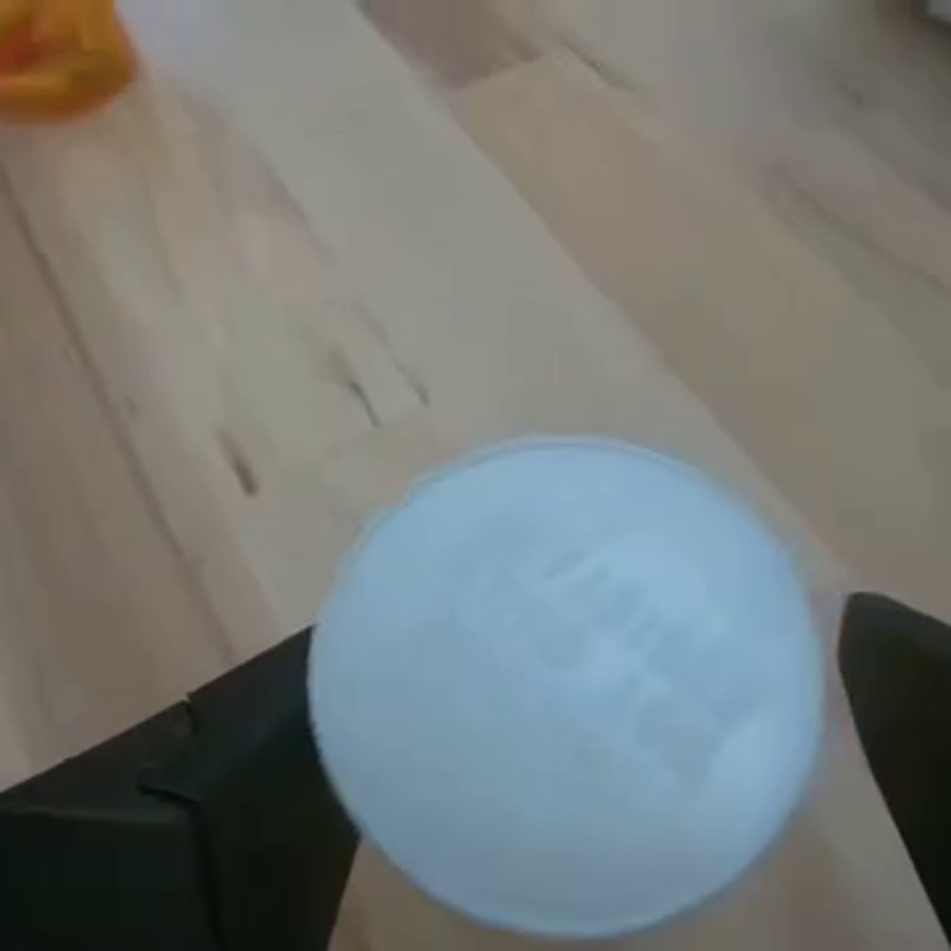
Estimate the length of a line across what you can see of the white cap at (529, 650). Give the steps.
Actual size: about 4.3 cm
Endpoints: (381, 520), (760, 853)
Size in the image = sqrt((760 - 381)^2 + (853 - 520)^2) = 505 px
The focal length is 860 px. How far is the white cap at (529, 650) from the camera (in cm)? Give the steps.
Depth = focal length * actual size / size in the image = 860 * 4.3 / 505 = 7.3 cm
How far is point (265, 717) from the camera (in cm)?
7.1
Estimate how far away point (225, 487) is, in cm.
15.9
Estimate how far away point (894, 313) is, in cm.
17.5
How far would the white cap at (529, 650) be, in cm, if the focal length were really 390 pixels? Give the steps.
Depth = focal length * actual size / size in the image = 390 * 4.3 / 505 = 3.3 cm
